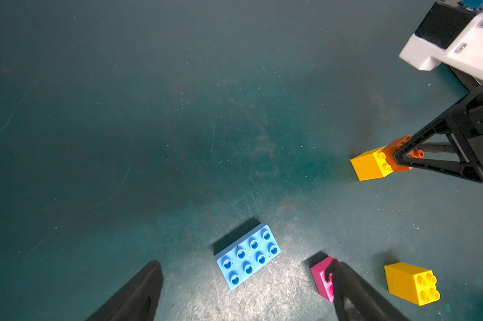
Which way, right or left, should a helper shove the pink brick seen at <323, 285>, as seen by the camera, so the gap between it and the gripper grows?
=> right
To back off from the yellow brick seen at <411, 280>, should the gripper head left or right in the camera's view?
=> left
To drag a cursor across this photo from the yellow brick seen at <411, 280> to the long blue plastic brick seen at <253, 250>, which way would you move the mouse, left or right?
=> left
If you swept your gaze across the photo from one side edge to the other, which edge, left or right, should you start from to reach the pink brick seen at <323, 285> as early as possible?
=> right
